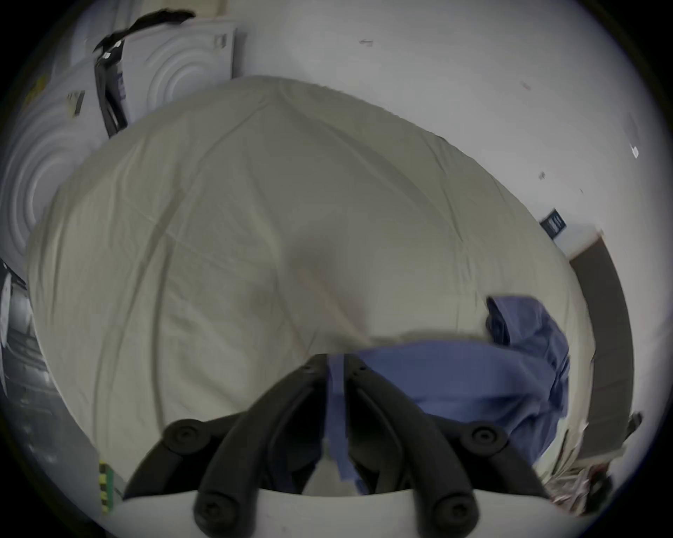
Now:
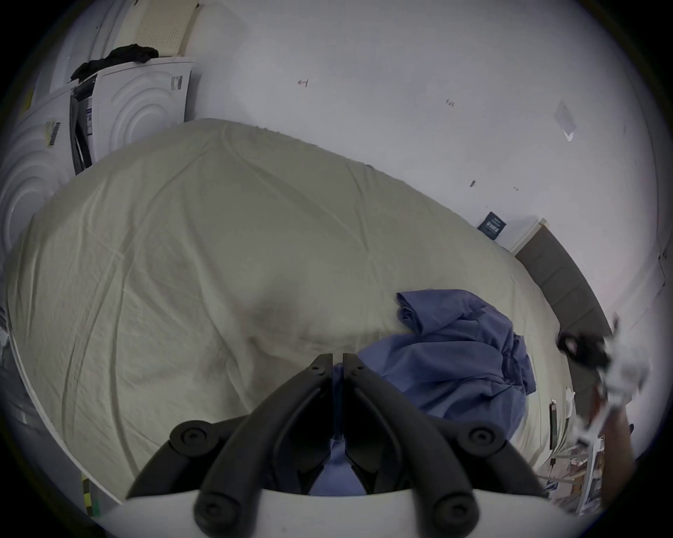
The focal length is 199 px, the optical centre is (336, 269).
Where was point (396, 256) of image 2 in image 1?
[484, 251]
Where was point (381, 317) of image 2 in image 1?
[474, 323]
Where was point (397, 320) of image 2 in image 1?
[485, 329]
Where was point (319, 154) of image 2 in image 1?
[390, 119]
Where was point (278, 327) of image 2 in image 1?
[377, 334]
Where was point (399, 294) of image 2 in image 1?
[489, 299]
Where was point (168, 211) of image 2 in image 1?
[224, 171]
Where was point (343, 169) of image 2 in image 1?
[419, 139]
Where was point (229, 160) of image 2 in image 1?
[295, 116]
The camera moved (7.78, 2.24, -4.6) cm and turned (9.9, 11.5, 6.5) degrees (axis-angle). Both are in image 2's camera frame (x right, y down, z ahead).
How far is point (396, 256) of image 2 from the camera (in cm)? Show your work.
Same point in image 1: (484, 251)
Lens distortion: too large to triangulate
Depth ≈ 39.0 cm
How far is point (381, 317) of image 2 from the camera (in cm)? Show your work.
Same point in image 1: (474, 323)
Lens distortion: too large to triangulate
Depth ≈ 27.7 cm
